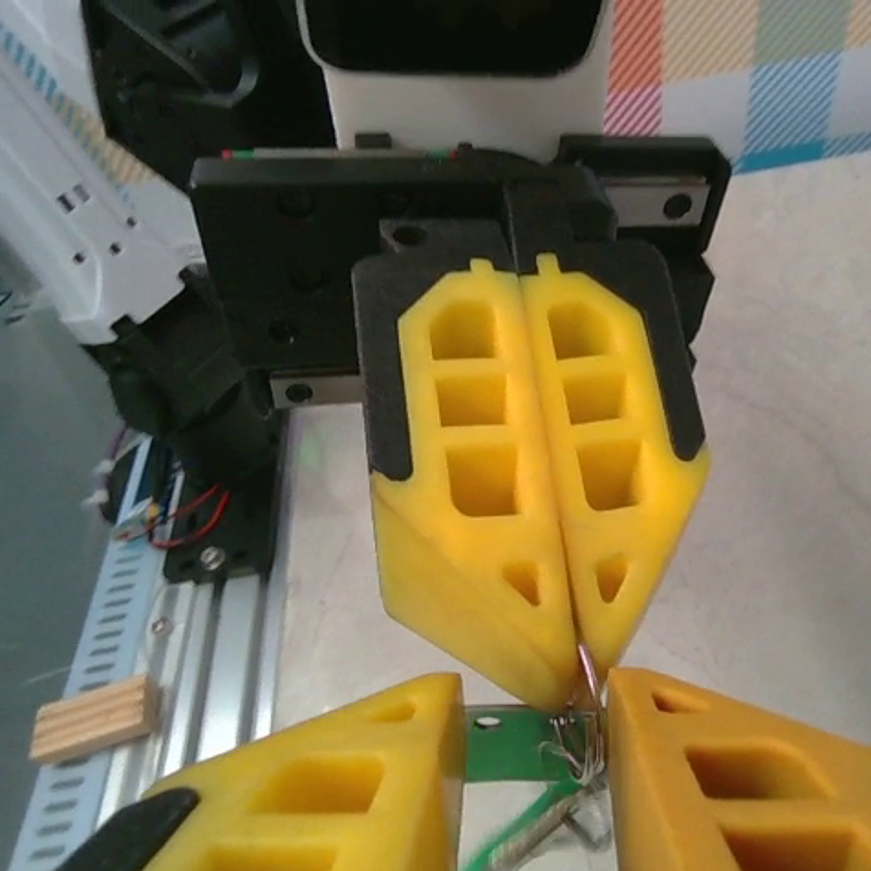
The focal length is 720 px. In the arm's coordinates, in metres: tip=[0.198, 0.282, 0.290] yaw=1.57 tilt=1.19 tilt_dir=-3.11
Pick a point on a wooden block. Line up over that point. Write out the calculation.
Wooden block: at (110, 714)
Spot straight below the gripper: (540, 744)
Offset right in the image ≈ -0.251 m
Offset up in the image ≈ 0.113 m
Image right, in the arm's axes = (cos(yaw), sin(yaw)) = (cos(1.57), sin(1.57)) = (0.001, 1.000)
Image up, in the arm's axes = (-sin(yaw), cos(yaw)) = (-1.000, 0.001)
Move = offset right × image right + offset up × image up = -0.251 × (0.001, 1.000) + 0.113 × (-1.000, 0.001) = (-0.113, -0.251) m
New position = tip + move = (0.198, 0.282) + (-0.113, -0.251) = (0.085, 0.031) m
Distance to move = √((-0.113)² + (-0.251)²) = 0.275 m
Lined up to begin with (within 0.02 m)? 0.275 ≥ 0.02, so no
